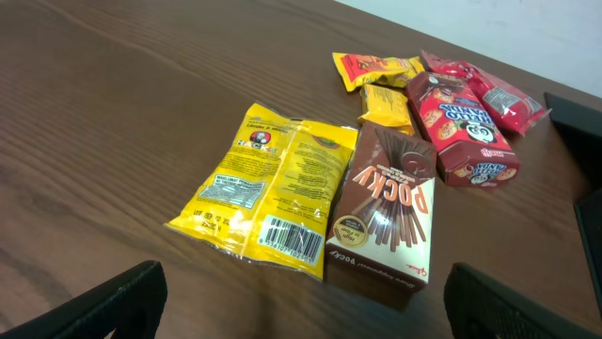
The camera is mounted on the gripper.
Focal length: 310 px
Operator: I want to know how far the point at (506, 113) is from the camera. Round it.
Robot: Roughly 14in.
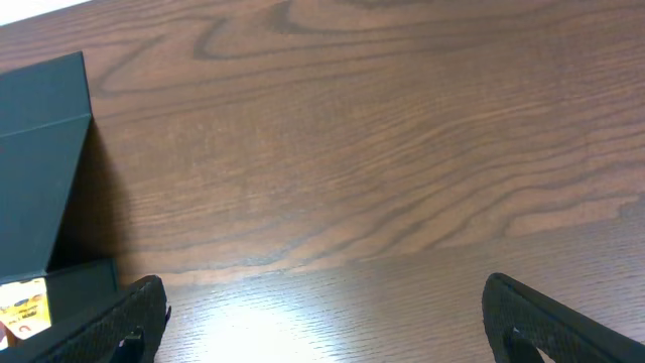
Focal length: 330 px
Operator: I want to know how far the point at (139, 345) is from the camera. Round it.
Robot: Roughly 3in.
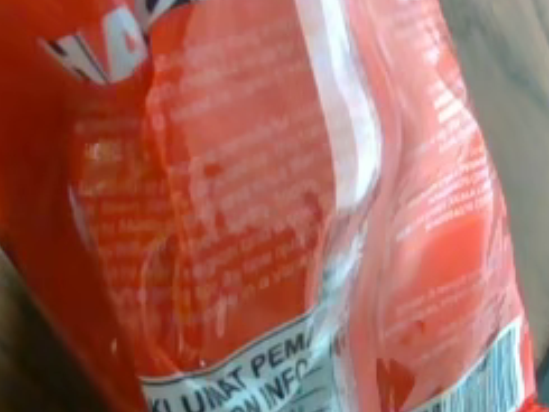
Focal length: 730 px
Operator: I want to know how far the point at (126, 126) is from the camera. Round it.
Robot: Roughly 3in.
